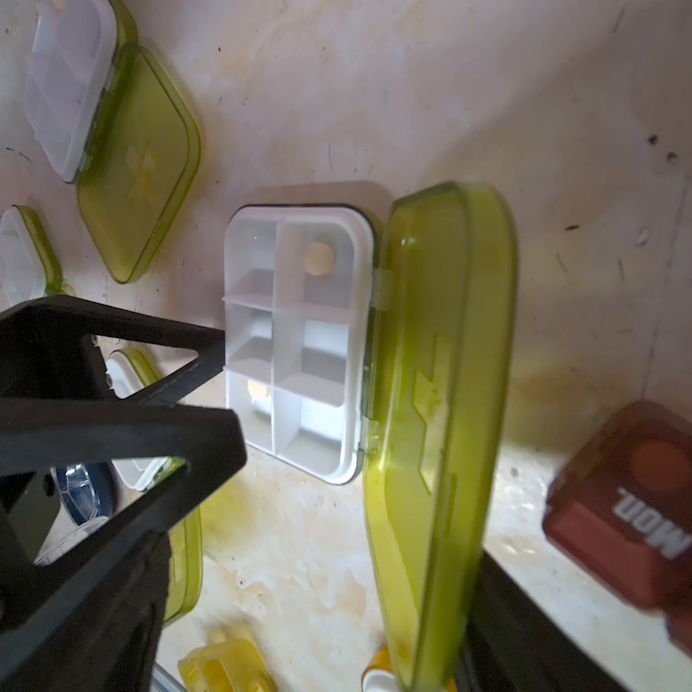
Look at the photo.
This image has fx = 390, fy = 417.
Prompt: How much is the distance from the green lid near <142, 150> to the white tray near <296, 315>? (Unit: cm) Tell me briefly.
Response: That's roughly 13.0 cm.

Prompt: What's the overall length of the white tray near <296, 315>? (Unit: cm) Tell me briefly.
Response: Estimated 9.3 cm.

Prompt: Which lies at a shorter distance from the camera: the white tray near <296, 315> or the green lid near <142, 150>? Tell me briefly.
Response: It looks like the white tray is nearer.

